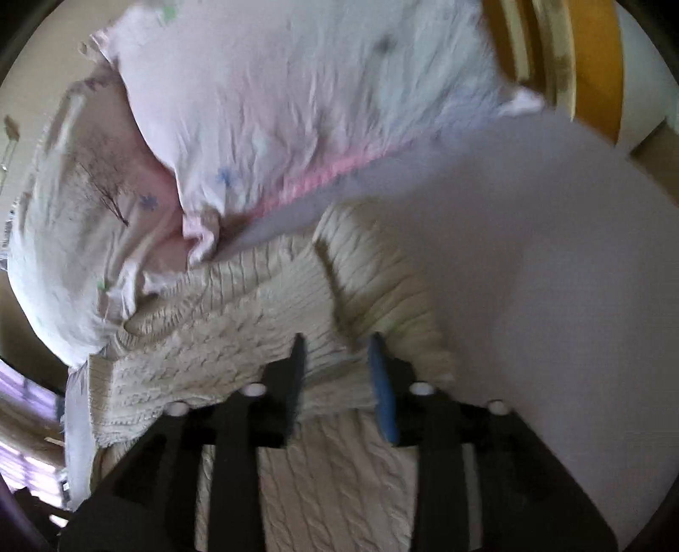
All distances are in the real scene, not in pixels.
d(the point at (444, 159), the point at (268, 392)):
25.7 cm.
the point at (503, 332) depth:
12.8 cm.
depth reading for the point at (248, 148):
21.8 cm.
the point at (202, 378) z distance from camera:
18.8 cm.
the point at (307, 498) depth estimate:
10.9 cm.
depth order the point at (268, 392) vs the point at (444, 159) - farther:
The point at (444, 159).
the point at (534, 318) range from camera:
12.2 cm.
